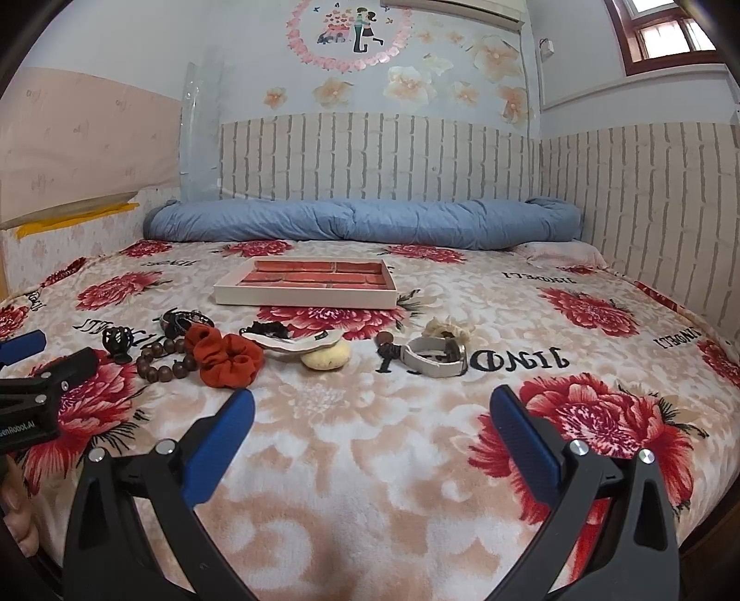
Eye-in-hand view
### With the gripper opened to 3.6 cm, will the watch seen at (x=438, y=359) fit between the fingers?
No.

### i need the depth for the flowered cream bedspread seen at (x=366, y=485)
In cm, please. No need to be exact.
17

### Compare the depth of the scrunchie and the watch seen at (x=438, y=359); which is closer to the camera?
scrunchie

